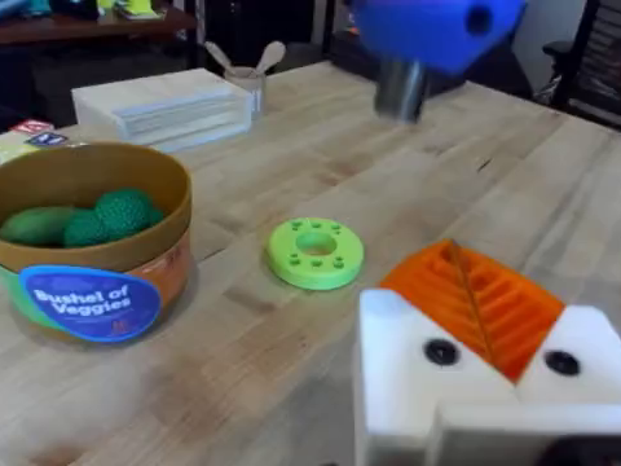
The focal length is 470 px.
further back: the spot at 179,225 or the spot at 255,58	The spot at 255,58
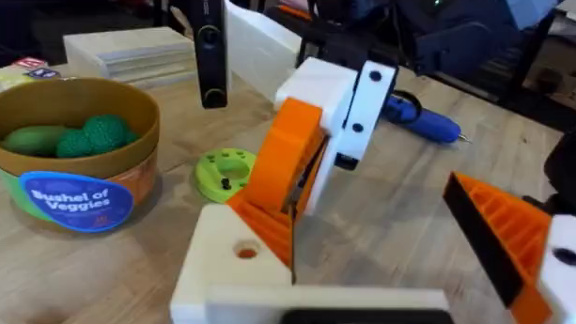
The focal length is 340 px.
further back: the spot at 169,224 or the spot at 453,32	The spot at 169,224
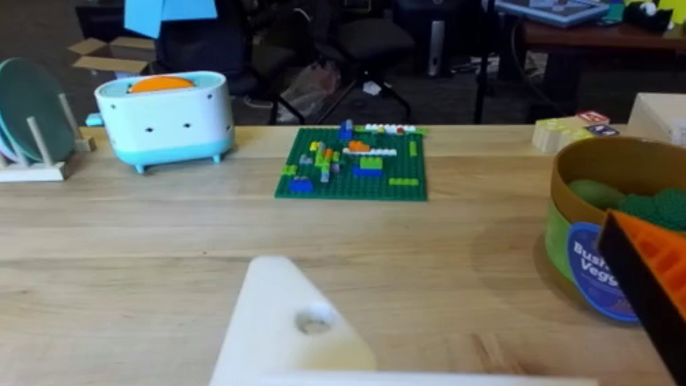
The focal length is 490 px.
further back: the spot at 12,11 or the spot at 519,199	The spot at 12,11
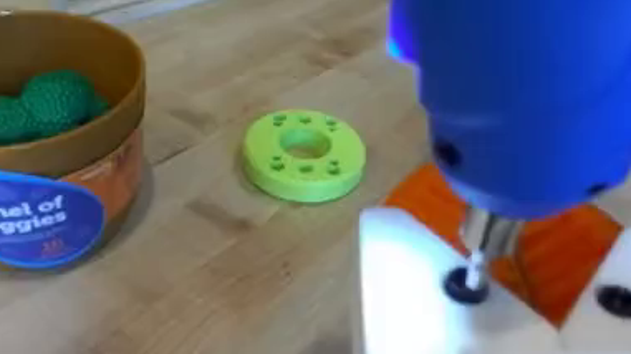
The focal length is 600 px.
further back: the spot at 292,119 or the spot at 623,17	The spot at 292,119
